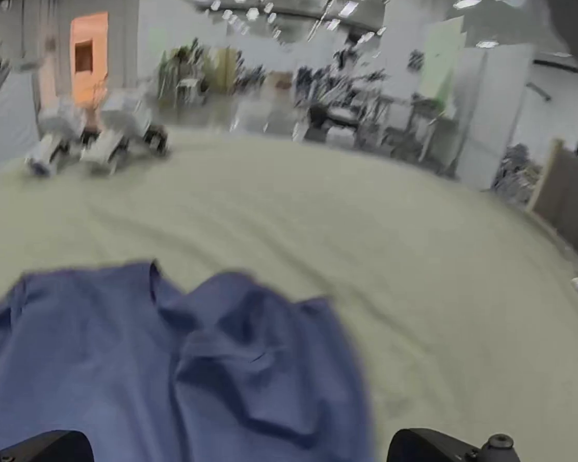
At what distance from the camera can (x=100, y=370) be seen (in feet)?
0.57

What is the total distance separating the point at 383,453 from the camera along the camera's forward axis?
167mm

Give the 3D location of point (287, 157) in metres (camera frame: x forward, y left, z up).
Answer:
(0.754, 0.000, 0.191)

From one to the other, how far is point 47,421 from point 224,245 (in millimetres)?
272

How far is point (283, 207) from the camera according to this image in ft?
1.59

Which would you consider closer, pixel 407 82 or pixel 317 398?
pixel 317 398

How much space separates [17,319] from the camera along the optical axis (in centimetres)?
18.8

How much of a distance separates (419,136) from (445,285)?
4.73 metres

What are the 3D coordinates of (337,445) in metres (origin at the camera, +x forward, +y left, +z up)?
(0.163, -0.039, -0.143)

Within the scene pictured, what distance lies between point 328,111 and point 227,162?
3.60 m

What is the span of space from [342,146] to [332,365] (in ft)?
11.29

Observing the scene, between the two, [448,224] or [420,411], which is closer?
[420,411]

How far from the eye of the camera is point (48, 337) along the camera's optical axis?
185mm

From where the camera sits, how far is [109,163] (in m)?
0.53

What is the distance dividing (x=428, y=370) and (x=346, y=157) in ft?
2.41

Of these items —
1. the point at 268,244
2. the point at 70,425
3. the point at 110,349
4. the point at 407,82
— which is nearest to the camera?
the point at 70,425

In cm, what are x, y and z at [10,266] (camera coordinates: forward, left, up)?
(24.9, 33.8, -2.4)

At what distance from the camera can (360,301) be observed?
0.32 meters

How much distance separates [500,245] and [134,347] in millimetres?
745

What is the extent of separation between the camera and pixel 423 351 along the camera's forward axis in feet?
0.88

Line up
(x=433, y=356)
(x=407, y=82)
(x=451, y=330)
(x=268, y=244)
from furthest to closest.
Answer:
(x=407, y=82) → (x=268, y=244) → (x=451, y=330) → (x=433, y=356)

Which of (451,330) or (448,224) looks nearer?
(451,330)

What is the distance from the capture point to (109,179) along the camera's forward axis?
1.627ft
